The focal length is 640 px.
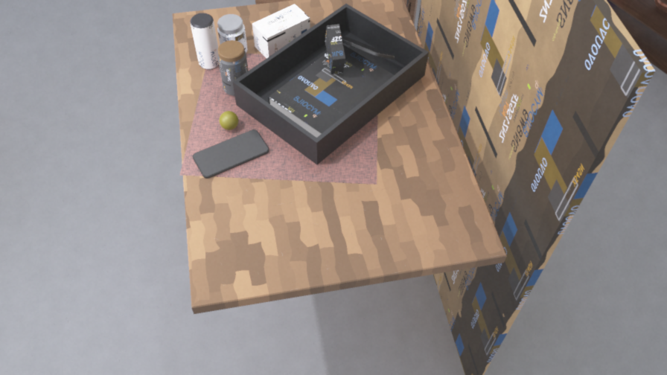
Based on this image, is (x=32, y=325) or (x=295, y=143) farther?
(x=32, y=325)

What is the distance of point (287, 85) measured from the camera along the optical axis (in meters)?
1.483

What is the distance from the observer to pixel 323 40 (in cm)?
160.2

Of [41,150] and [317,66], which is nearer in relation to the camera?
[317,66]

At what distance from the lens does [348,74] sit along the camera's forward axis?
1507mm

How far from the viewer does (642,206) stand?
2.311m

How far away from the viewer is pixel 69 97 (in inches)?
102.33

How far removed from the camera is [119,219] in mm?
2252

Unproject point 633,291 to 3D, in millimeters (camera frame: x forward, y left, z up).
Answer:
(2109, -988, -341)

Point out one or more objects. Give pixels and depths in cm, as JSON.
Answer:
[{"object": "phone", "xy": [230, 153], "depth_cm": 139.9}, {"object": "box", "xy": [279, 29], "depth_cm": 154.4}, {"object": "jar", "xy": [231, 63], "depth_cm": 142.6}]

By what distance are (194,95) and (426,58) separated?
55.2 centimetres

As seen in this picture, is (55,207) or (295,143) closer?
(295,143)

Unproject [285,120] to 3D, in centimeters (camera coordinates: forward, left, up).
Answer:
(136.9, 10.2, 14.4)

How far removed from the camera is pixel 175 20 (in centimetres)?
167.1

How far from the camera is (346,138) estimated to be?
1.427m

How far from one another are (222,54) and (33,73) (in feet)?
5.322

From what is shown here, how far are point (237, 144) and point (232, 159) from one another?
43mm

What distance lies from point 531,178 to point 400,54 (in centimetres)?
48.2
